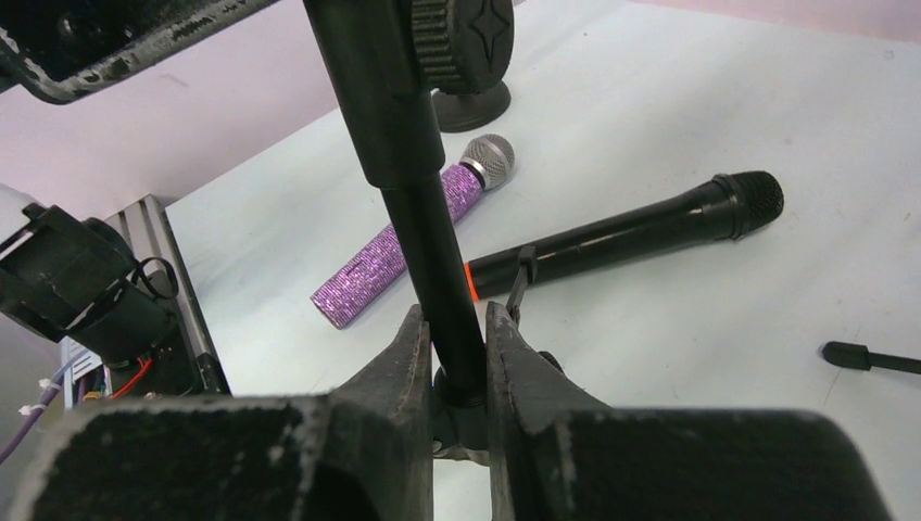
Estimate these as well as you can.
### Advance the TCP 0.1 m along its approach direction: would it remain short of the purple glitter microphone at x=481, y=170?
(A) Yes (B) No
A

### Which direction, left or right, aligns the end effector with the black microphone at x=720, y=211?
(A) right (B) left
A

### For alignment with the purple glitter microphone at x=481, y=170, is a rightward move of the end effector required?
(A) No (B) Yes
B

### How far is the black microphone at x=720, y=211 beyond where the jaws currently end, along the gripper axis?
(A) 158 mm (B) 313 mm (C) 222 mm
A

